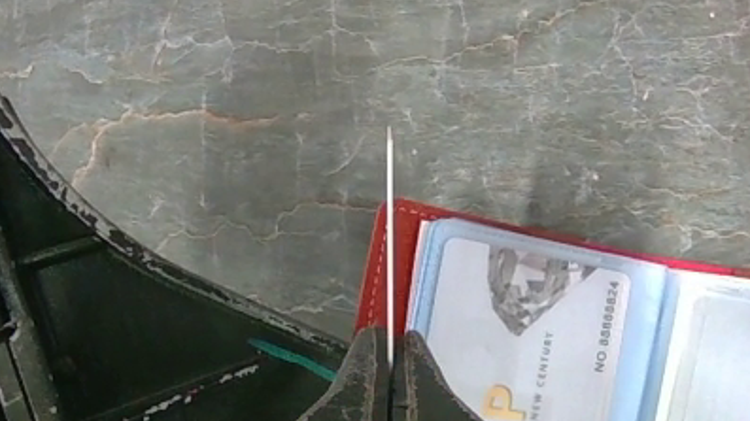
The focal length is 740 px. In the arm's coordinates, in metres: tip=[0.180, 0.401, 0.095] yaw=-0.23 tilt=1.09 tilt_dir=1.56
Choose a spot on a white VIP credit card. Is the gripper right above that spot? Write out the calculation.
White VIP credit card: pixel (537, 327)
Going straight down, the gripper lands at: (474, 360)
Error right in the image: about 0.016 m
Error up in the image: about 0.009 m
Image right, in the arm's axes = (cos(yaw), sin(yaw)) = (cos(-0.23), sin(-0.23)) = (0.974, -0.228)
Image up, in the arm's axes = (-sin(yaw), cos(yaw)) = (0.228, 0.974)
Move = error right * image right + error up * image up = 0.016 * (0.974, -0.228) + 0.009 * (0.228, 0.974) = (0.018, 0.005) m
New position = tip + move = (0.180, 0.401) + (0.018, 0.005) = (0.198, 0.406) m
Length of the move = sqrt(0.018^2 + 0.005^2) = 0.019 m
Lined up (within 0.02 m)? 0.019 < 0.02, so yes
